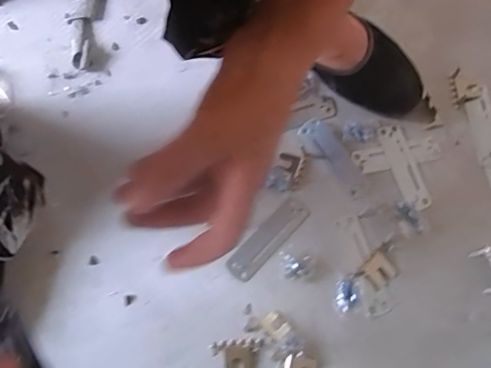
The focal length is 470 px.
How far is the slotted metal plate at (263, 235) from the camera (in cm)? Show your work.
Endpoints: (302, 202), (232, 276)
Physical size ~ 10.0 cm
Apparent size = sqrt((302 - 232)**2 + (276 - 202)**2) = 102 px
Depth = focal length * physical size / apparent size = 470 * 10.0 / 102 = 46.1 cm
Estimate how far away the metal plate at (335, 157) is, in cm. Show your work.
Endpoints: (302, 125), (367, 189)
Physical size ~ 9.5 cm
Apparent size = sqrt((367 - 302)**2 + (189 - 125)**2) = 91 px
Depth = focal length * physical size / apparent size = 470 * 9.5 / 91 = 49.1 cm
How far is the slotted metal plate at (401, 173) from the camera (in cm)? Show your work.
Endpoints: (385, 126), (423, 210)
Physical size ~ 9.7 cm
Apparent size = sqrt((423 - 385)**2 + (210 - 126)**2) = 92 px
Depth = focal length * physical size / apparent size = 470 * 9.7 / 92 = 49.6 cm
